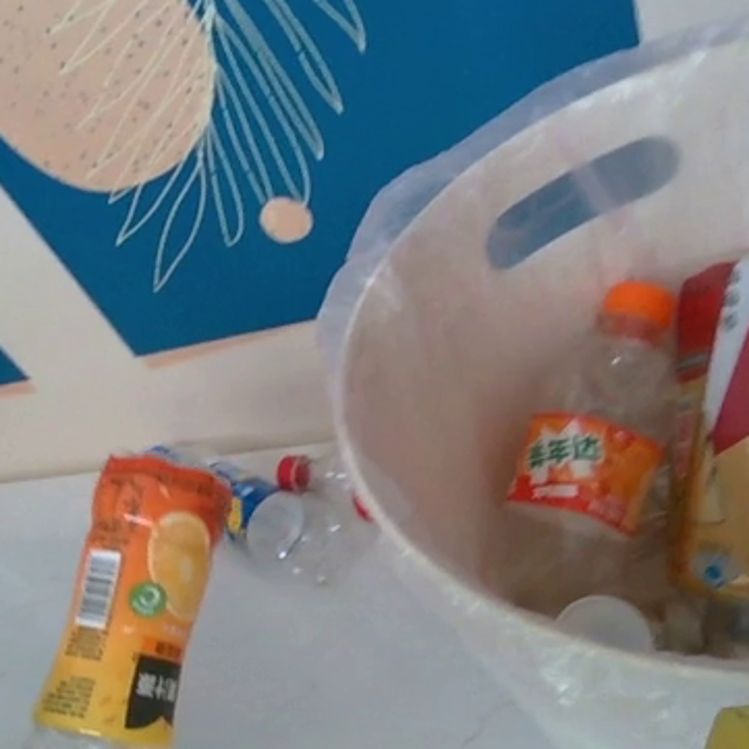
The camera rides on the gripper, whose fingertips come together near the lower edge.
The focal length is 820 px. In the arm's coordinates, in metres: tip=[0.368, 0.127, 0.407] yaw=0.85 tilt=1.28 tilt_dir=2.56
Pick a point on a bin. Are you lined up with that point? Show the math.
Bin: at (447, 389)
Spot straight below the gripper: below the picture
Offset right in the picture ≈ 0.001 m
Offset up in the picture ≈ 0.220 m
Picture right, in the arm's axes = (cos(yaw), sin(yaw)) = (cos(0.85), sin(0.85)) = (0.660, 0.751)
Picture up, in the arm's axes = (-sin(yaw), cos(yaw)) = (-0.751, 0.660)
Move = offset right × picture right + offset up × picture up = 0.001 × (0.660, 0.751) + 0.220 × (-0.751, 0.660) = (-0.165, 0.146) m
Goal = tip + move = (0.368, 0.127) + (-0.165, 0.146) = (0.203, 0.273) m
Length of the move = √((-0.165)² + 0.146²) = 0.220 m
Lined up (within 0.02 m)? 0.220 ≥ 0.02, so no
